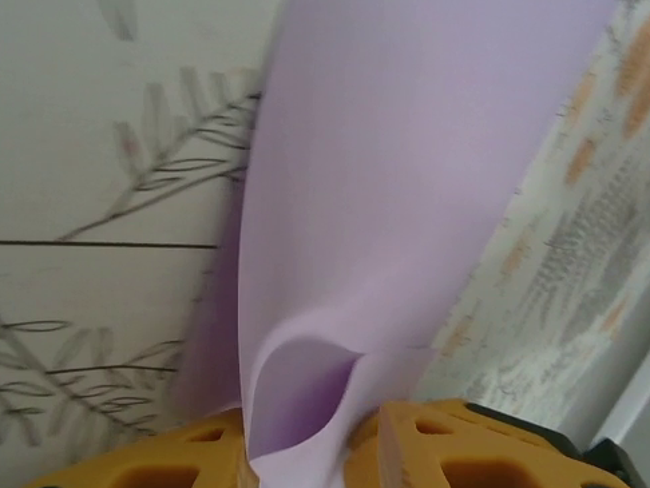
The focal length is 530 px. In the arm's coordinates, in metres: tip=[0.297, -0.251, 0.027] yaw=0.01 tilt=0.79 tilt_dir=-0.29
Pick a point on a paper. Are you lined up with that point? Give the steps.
Paper: pixel (438, 38)
Going straight down, the gripper lands at: (263, 381)
Gap right in the picture ≈ 0.047 m
Gap up in the picture ≈ 0.056 m
Picture right, in the arm's axes = (cos(yaw), sin(yaw)) = (cos(0.01), sin(0.01)) = (1.000, 0.010)
Picture up, in the arm's axes = (-sin(yaw), cos(yaw)) = (-0.010, 1.000)
Move = gap right × picture right + gap up × picture up = 0.047 × (1.000, 0.010) + 0.056 × (-0.010, 1.000) = (0.046, 0.056) m
Target = tip + move = (0.297, -0.251) + (0.046, 0.056) = (0.343, -0.195) m
Length of the move = √(0.046² + 0.056²) = 0.072 m
Lined up (within 0.02 m)? 0.072 ≥ 0.02, so no
